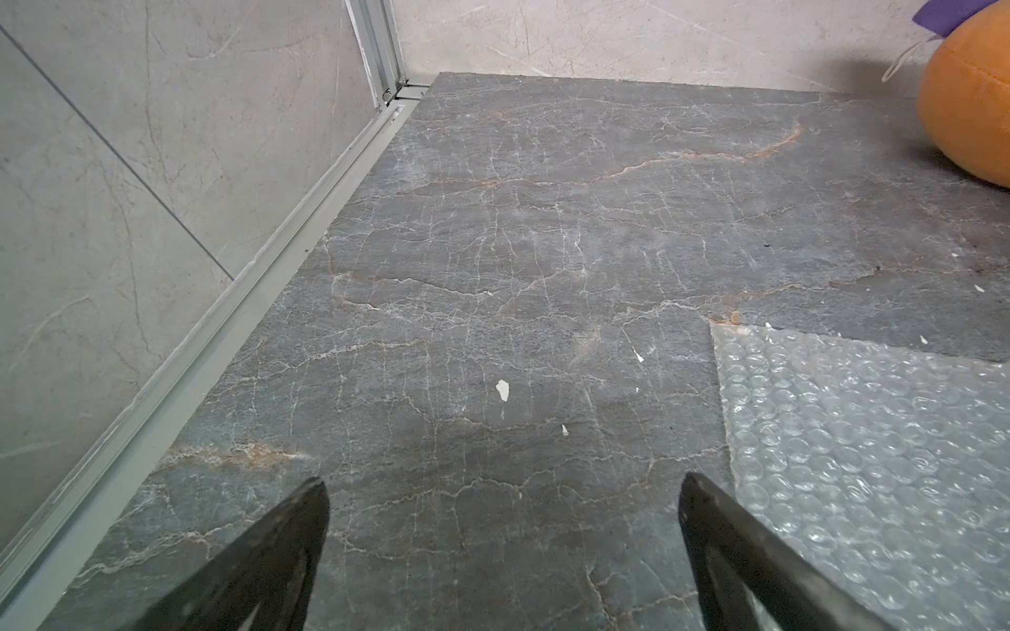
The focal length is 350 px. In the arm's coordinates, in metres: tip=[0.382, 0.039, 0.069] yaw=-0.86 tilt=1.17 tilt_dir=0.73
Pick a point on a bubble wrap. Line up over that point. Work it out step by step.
Bubble wrap: pixel (868, 432)
Going straight down, the gripper lands at: (510, 543)
Error right in the image ≈ 0.157 m
Error up in the image ≈ 0.037 m
Image right, in the arm's axes = (cos(yaw), sin(yaw)) = (cos(-0.86), sin(-0.86)) = (0.652, -0.758)
Image up, in the arm's axes = (-sin(yaw), cos(yaw)) = (0.758, 0.652)
Move = error right × image right + error up × image up = 0.157 × (0.652, -0.758) + 0.037 × (0.758, 0.652) = (0.130, -0.095) m
New position = tip + move = (0.382, 0.039) + (0.130, -0.095) = (0.512, -0.056) m
Length of the move = √(0.130² + (-0.095)²) = 0.161 m
Lined up before moving (within 0.02 m)? 0.161 ≥ 0.02, so no
